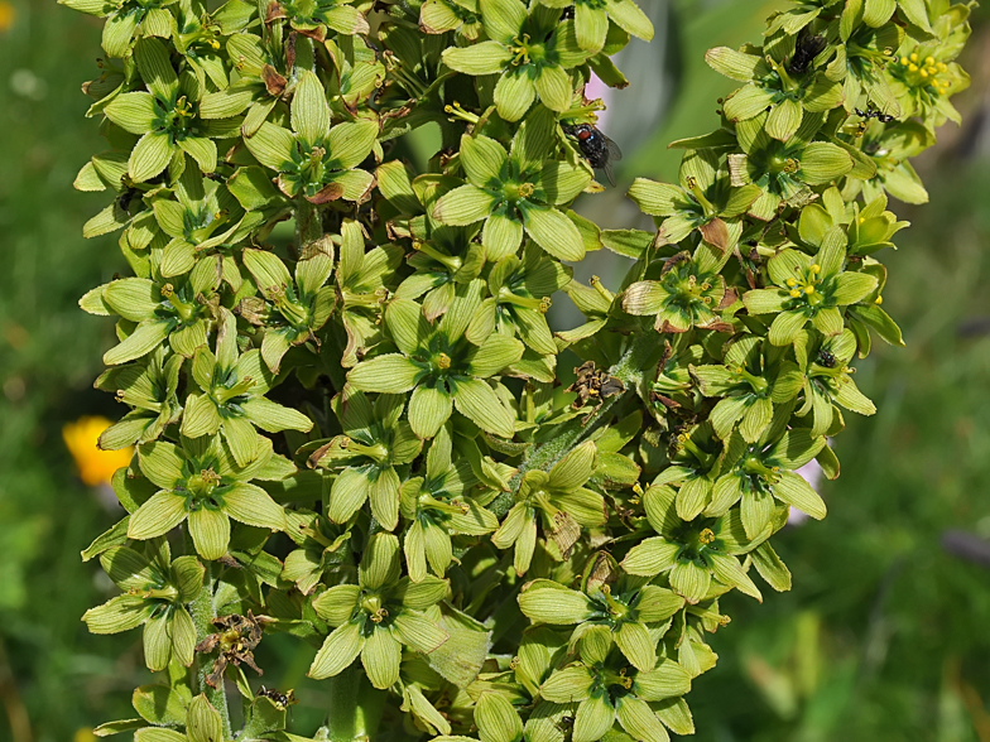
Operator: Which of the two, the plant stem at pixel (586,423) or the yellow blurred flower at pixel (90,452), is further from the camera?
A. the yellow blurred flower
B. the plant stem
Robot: A
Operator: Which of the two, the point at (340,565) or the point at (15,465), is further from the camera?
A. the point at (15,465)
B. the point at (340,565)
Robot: A
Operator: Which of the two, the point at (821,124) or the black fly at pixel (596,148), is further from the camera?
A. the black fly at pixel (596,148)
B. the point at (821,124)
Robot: A
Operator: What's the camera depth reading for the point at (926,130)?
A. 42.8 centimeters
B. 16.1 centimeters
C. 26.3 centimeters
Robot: B
